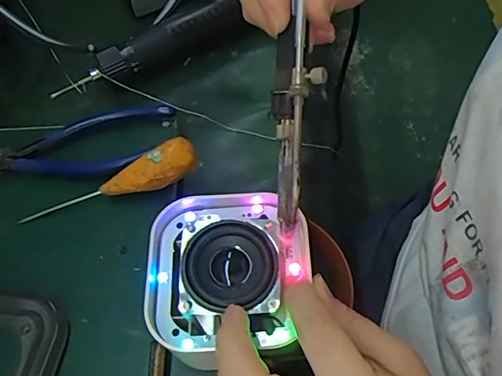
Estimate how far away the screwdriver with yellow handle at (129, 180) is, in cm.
32.4
